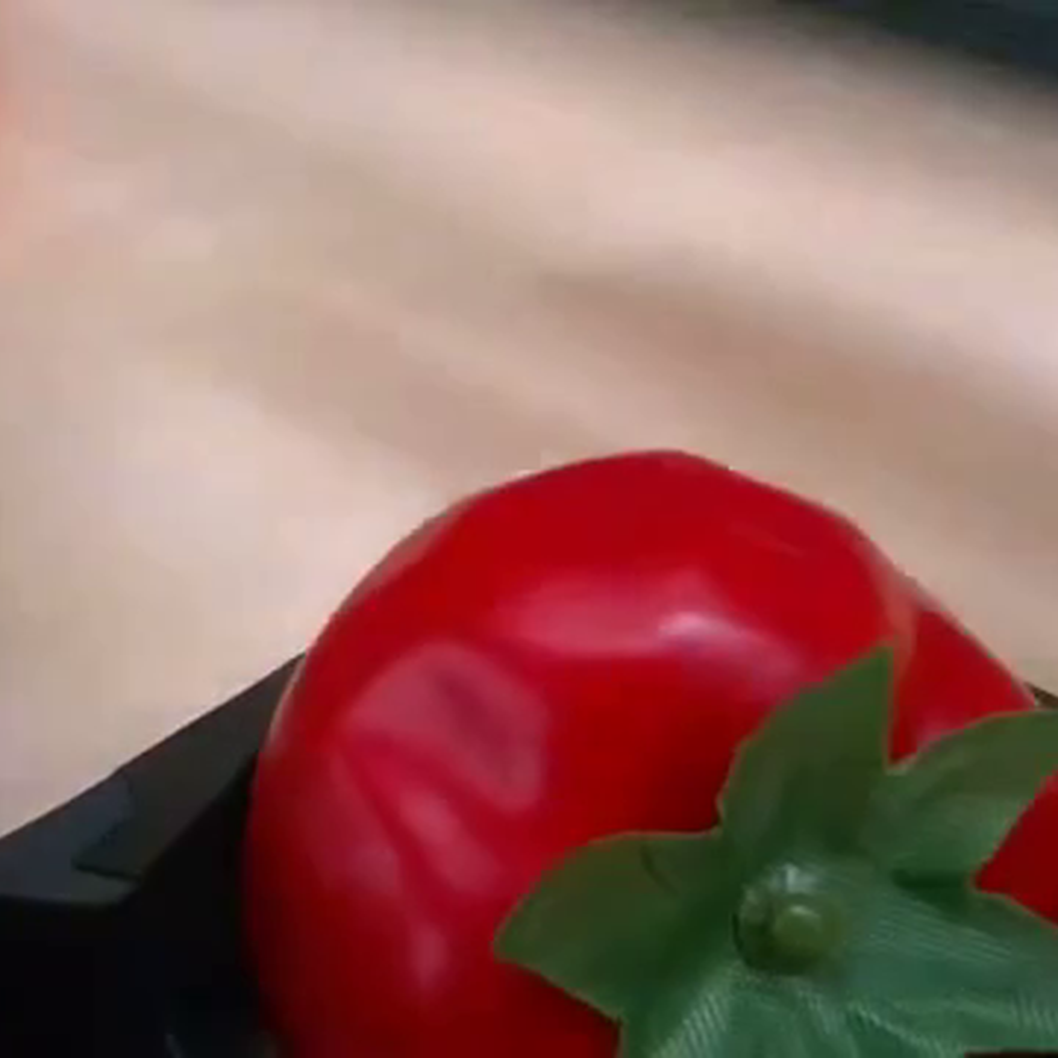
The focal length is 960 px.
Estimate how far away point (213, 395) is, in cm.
31.7
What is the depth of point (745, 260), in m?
0.249
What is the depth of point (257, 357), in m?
0.312
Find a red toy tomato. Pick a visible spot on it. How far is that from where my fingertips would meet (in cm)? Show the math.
Where the fingertips would meet: at (650, 696), depth ≈ 10.9 cm
Red toy tomato: at (577, 636), depth ≈ 6.9 cm
Ahead = object depth - fingertip depth = 6.9 - 10.9 = -4.0 cm
Right of the fingertips ≈ -0.9 cm
Down from the fingertips ≈ -1.1 cm
Distance = sqrt(ahead^2 + right^2 + down^2) = sqrt((-4.0)^2 + (-0.9)^2 + (-1.1)^2) = 4.2 cm
